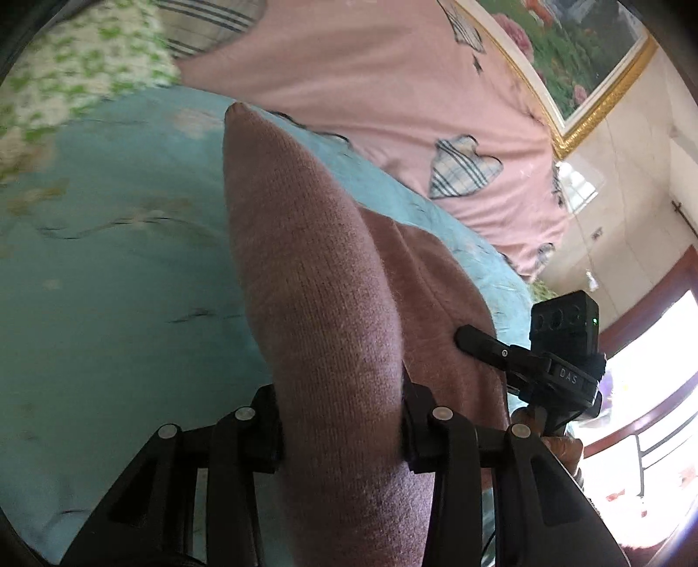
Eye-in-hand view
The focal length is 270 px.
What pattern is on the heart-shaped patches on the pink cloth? A plaid check
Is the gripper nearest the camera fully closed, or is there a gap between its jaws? There is a gap between its jaws, with fabric held in it.
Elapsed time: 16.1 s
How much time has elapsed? 16.1 s
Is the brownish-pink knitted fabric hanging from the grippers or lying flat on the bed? Held up by the grippers
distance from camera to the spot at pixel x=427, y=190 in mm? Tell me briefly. It's about 533 millimeters away.
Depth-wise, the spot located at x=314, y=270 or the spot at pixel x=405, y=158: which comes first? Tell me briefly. It's the spot located at x=314, y=270.
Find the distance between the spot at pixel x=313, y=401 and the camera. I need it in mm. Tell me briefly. About 79 millimeters.
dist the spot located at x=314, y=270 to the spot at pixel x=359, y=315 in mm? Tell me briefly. Straight line: 22 millimeters.
